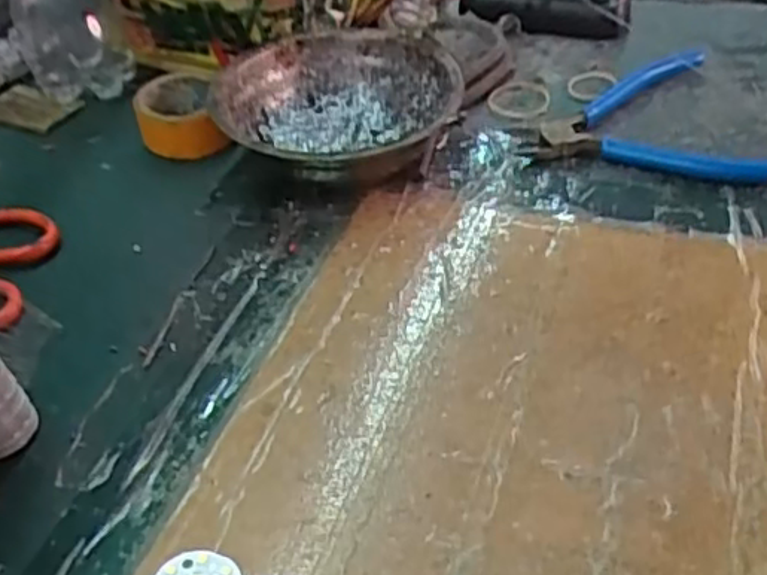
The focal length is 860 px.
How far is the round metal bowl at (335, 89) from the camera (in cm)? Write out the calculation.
Edge pixels: (211, 112), (464, 83)
Real size ≈ 13.6 cm
Size in pixels = √((464 - 211)² + (112 - 83)²) = 255 px
Depth = focal length × real size / size in pixels = 860 × 13.6 / 255 = 45.9 cm
